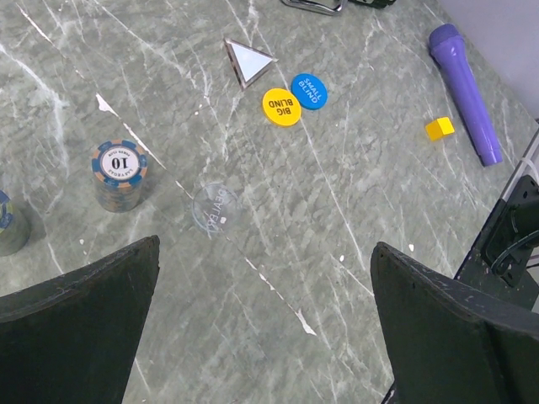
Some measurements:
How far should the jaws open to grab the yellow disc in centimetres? 5
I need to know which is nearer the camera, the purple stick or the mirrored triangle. mirrored triangle
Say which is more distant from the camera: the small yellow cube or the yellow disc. small yellow cube
